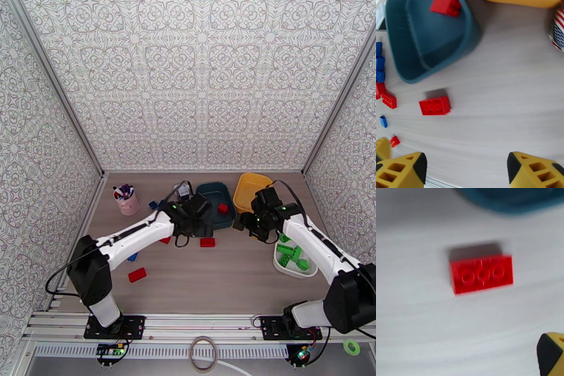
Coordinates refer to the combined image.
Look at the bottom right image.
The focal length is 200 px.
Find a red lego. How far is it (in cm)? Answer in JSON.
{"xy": [482, 273], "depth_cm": 19.5}
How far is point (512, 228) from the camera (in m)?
0.22
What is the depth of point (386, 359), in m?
0.21
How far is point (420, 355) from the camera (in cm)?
21.6
